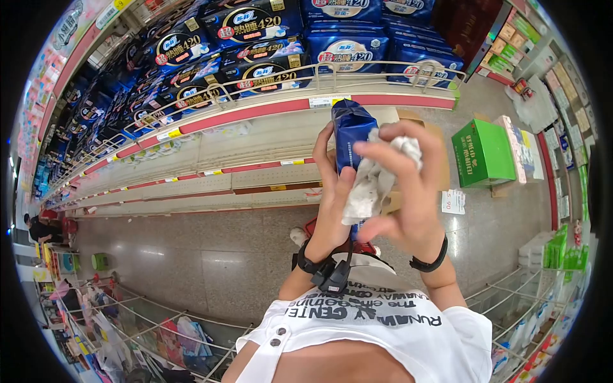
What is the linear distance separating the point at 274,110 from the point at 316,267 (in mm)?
282

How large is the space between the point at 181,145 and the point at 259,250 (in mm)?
979

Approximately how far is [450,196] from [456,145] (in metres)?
0.451

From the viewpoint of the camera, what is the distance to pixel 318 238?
23.2 centimetres

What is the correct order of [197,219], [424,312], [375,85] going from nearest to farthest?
[424,312] < [375,85] < [197,219]

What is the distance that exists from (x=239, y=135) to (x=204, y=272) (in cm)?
123.7

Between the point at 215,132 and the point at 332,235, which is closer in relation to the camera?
the point at 332,235

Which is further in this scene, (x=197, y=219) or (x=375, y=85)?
(x=197, y=219)

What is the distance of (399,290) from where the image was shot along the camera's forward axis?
0.271 m

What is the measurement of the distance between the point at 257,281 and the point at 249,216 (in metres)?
0.522

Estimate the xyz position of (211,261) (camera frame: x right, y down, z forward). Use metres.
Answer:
(-0.734, 0.569, 1.348)

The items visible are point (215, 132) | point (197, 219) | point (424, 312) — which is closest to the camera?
point (424, 312)

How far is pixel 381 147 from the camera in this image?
13.0 centimetres

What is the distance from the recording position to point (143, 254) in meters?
1.350

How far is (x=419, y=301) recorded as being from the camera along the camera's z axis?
0.226 meters

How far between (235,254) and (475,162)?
2.041 meters

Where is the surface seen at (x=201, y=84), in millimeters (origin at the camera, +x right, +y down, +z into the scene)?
(-182, -184, 272)

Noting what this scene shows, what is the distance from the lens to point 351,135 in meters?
0.160

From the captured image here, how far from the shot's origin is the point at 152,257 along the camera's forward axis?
1.348 meters

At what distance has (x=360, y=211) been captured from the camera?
0.505 feet

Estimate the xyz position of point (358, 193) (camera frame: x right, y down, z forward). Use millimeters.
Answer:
(45, 4, 161)

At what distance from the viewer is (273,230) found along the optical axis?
4.640ft
